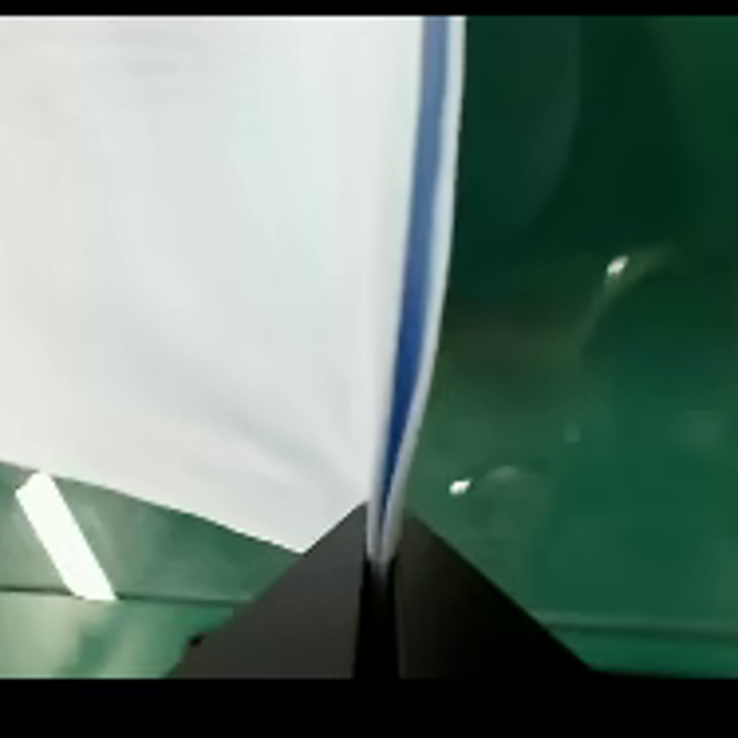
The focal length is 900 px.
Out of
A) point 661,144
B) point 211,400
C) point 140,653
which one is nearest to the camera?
point 661,144

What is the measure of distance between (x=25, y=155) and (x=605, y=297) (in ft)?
0.474

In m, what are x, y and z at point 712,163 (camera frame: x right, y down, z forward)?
(0.069, -0.041, 0.187)

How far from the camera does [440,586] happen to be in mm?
128

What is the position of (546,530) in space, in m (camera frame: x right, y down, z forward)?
(0.051, 0.047, 0.261)

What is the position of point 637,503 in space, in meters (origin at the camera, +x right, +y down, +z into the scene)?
(0.072, 0.036, 0.247)

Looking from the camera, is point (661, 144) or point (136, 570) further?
point (136, 570)

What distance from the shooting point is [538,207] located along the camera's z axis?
201 millimetres

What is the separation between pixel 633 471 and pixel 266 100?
13.2 centimetres

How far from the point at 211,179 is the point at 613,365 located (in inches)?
4.18

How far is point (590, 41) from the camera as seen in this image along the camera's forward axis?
0.587 ft

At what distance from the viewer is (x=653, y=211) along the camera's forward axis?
19.6 cm

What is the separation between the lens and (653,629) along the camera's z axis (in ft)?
0.909

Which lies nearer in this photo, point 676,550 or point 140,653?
point 676,550

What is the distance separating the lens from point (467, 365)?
0.759ft

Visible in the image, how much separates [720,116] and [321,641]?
0.131m

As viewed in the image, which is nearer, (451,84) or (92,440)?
(451,84)

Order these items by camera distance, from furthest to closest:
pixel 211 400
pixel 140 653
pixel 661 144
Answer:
pixel 140 653
pixel 211 400
pixel 661 144

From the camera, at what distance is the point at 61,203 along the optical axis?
22.8 centimetres

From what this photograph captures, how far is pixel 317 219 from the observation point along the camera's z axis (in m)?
0.214

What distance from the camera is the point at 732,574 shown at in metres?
0.254

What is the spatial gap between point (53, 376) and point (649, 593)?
7.37 inches
